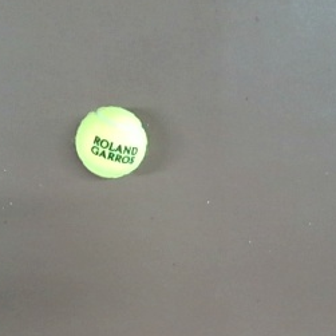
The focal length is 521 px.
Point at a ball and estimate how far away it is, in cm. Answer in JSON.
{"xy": [110, 142], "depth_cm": 47.4}
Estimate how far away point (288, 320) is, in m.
0.58
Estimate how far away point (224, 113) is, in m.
0.52
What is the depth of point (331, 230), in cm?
54.9
